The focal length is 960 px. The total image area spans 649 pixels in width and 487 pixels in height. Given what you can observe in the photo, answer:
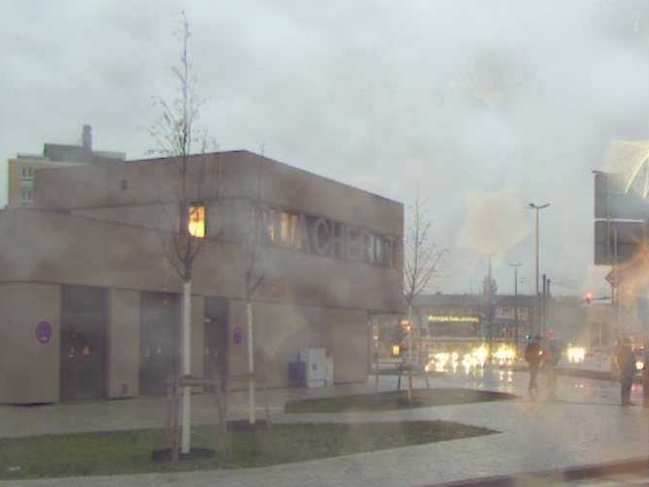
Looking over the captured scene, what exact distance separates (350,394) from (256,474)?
17.4 metres

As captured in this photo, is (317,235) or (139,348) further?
(317,235)

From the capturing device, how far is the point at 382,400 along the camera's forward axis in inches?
979

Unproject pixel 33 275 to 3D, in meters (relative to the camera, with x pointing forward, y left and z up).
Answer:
(23.75, 6.97, -0.78)

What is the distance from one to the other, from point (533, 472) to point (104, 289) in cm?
1745

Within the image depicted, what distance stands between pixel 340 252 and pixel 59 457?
2513cm

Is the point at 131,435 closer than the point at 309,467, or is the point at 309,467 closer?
the point at 309,467

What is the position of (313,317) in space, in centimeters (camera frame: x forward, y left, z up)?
(3574, 36, -267)

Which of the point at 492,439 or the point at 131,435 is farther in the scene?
the point at 131,435

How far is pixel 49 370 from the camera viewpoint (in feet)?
78.5

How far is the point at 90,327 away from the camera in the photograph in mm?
25701

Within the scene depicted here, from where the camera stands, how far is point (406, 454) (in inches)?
473

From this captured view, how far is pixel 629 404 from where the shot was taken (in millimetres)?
21582

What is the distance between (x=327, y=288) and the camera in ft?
121

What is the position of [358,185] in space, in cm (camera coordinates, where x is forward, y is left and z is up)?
(3953, -145, 224)

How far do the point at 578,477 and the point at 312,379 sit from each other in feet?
79.7

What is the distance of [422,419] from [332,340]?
60.7 feet

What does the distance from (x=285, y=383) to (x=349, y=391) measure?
3.24 m

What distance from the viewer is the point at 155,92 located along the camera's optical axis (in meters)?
13.6

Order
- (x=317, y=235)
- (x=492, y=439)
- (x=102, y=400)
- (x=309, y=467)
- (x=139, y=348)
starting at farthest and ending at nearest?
(x=317, y=235) → (x=139, y=348) → (x=102, y=400) → (x=492, y=439) → (x=309, y=467)

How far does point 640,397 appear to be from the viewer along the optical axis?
25081 mm

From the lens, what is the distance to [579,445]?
12.8 metres

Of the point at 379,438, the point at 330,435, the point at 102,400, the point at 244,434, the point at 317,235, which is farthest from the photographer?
the point at 317,235
